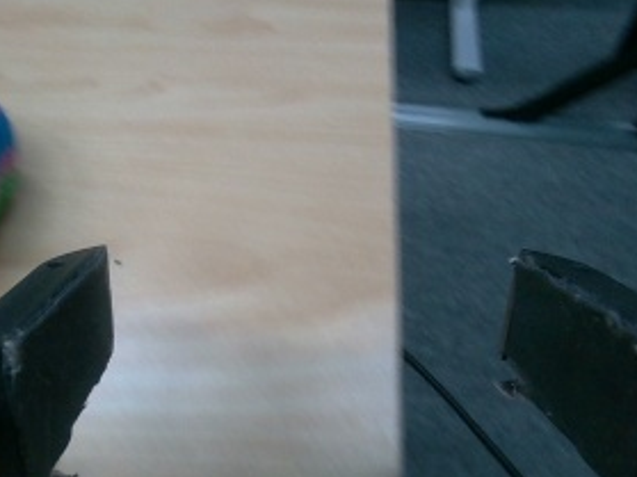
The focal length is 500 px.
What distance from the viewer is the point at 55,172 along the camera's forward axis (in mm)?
194

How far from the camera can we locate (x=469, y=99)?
123.4cm

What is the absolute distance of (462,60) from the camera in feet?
4.12

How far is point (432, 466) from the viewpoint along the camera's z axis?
70.6cm

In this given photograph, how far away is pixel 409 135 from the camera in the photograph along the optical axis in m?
1.16

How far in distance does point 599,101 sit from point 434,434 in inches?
37.13

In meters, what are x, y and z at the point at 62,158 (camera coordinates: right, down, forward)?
(-0.109, -0.034, 0.200)

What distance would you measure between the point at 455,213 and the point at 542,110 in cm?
34.8

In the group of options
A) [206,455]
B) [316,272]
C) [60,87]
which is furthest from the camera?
[60,87]

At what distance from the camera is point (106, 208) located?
183 millimetres

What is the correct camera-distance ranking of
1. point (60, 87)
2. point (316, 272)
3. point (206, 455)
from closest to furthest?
point (206, 455)
point (316, 272)
point (60, 87)

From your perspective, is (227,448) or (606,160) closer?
(227,448)

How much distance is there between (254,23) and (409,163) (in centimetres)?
84.5

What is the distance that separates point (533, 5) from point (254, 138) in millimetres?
1655

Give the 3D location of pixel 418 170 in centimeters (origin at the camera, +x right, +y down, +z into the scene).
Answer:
(20.7, -14.3, 108.2)

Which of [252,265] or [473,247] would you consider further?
[473,247]

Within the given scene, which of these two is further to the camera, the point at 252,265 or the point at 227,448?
the point at 252,265

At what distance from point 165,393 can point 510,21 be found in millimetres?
1635

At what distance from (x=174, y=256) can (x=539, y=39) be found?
1529mm

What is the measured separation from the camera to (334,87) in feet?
0.80

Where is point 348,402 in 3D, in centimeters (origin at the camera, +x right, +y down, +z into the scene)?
(0.8, 4.6, 14.1)

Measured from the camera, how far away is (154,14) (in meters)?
0.29

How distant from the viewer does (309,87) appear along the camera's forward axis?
0.24 meters
